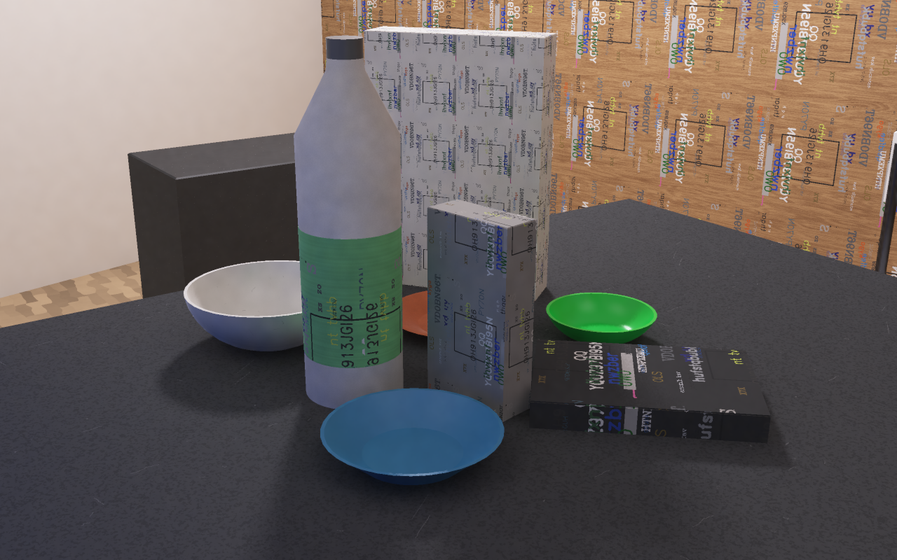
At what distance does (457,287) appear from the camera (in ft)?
2.75

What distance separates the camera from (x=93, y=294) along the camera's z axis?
3773mm

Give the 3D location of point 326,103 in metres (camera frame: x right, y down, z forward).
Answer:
(-0.097, -0.140, 0.789)

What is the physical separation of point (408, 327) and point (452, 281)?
0.17 m

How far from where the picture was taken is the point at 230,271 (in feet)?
3.45

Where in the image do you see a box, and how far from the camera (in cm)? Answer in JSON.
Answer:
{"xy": [481, 304], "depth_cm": 82.2}

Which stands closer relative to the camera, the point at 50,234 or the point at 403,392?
the point at 403,392

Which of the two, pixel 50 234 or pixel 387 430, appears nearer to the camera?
pixel 387 430

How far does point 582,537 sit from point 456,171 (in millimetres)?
513

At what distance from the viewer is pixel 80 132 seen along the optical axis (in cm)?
382.4

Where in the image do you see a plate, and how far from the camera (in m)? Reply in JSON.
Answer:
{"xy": [412, 434], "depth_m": 0.810}

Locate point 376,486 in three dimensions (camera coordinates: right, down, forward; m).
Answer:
(-0.054, 0.155, 0.742)

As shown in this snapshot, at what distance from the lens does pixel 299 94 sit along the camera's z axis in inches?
181.15

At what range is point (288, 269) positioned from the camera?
1.07 meters

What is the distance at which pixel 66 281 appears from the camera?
3913 mm

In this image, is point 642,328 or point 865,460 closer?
point 865,460

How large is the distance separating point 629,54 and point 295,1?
5.458 ft

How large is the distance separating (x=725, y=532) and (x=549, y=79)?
540 mm

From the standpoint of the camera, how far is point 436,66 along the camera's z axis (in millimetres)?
1062
